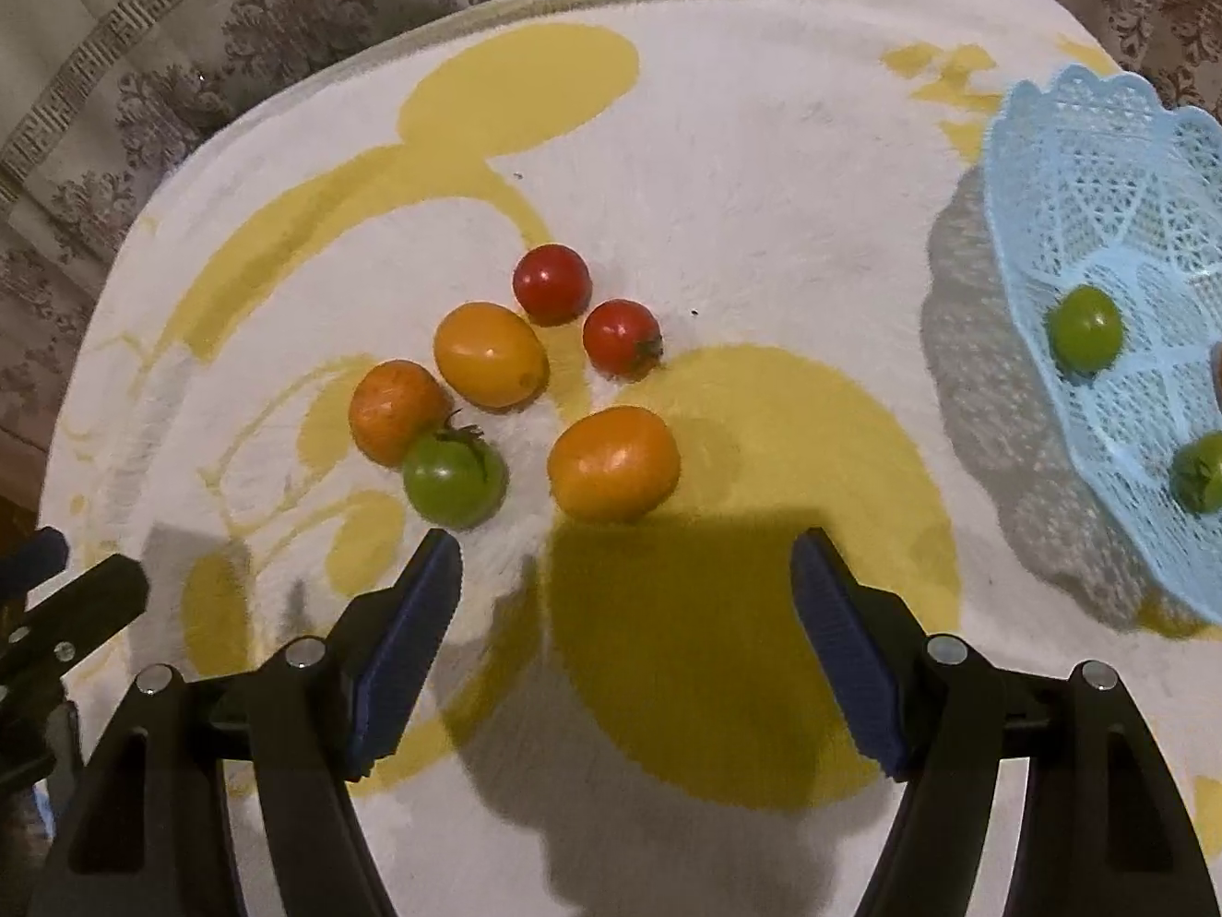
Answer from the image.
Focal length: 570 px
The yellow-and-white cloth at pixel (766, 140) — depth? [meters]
0.228 meters.
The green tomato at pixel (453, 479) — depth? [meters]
0.178 meters.
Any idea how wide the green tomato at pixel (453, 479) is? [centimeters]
3.6 centimeters.
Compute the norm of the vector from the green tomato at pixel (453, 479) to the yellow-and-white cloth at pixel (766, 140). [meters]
0.190 meters.
